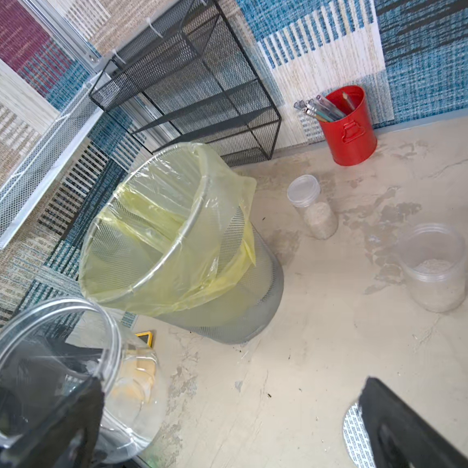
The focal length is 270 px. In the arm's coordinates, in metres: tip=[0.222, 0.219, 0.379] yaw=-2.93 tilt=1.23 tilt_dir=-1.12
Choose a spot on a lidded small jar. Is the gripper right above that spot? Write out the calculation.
Lidded small jar: pixel (313, 207)
Going straight down, the gripper lands at: (403, 461)
Gap right in the image ~ -0.013 m
Gap up in the image ~ 0.326 m
Image right, in the arm's axes = (cos(yaw), sin(yaw)) = (cos(-2.93), sin(-2.93)) = (-0.978, -0.210)
Image up, in the arm's axes = (-sin(yaw), cos(yaw)) = (0.210, -0.978)
Move = gap right * image right + gap up * image up = -0.013 * (-0.978, -0.210) + 0.326 * (0.210, -0.978) = (0.081, -0.316) m
New position = tip + move = (0.222, 0.219) + (0.081, -0.316) = (0.303, -0.097) m
Distance to move = sqrt(0.081**2 + (-0.316)**2) = 0.326 m
Lined up (within 0.02 m)? 0.326 >= 0.02, so no
